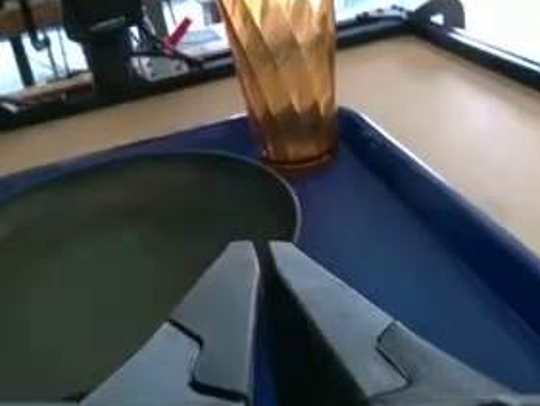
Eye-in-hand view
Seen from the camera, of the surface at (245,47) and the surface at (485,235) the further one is the surface at (245,47).
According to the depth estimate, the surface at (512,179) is 438 mm from the camera.
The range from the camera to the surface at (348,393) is 66 mm.
